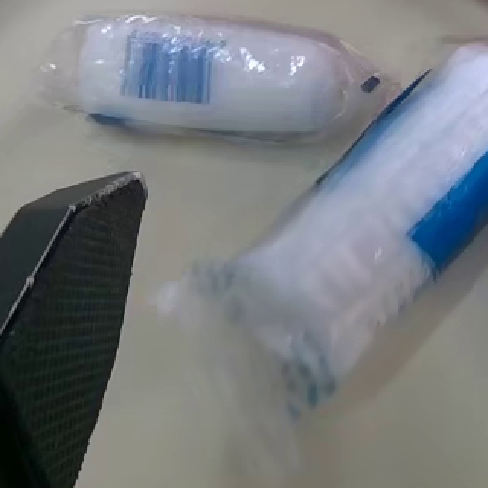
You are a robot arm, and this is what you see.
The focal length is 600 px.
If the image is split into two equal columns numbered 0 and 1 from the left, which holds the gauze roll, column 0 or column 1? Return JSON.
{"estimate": "column 0"}
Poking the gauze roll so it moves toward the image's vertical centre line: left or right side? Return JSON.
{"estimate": "left"}
